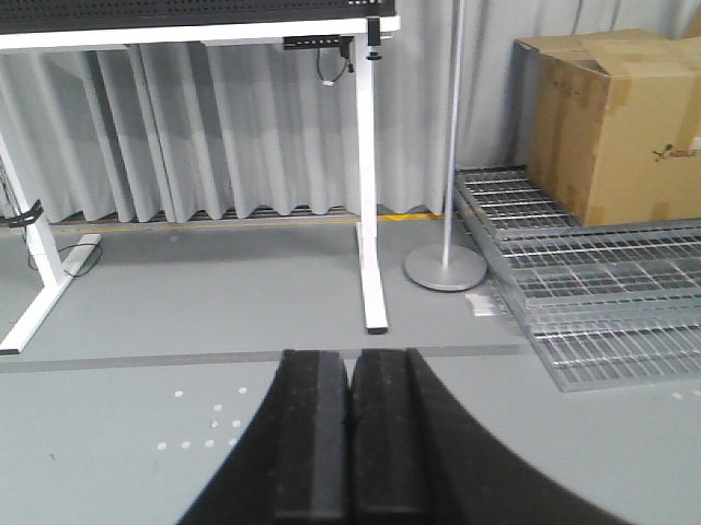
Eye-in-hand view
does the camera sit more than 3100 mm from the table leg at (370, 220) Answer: No.
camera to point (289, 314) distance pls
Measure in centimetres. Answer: 165.8 cm, roughly.
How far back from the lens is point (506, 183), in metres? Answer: It's 1.992 m away.
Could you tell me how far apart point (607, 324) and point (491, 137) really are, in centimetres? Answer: About 100.4 cm, straight-line.
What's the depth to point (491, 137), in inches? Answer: Roughly 88.0 in from the viewpoint.
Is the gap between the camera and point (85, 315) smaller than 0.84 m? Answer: No.
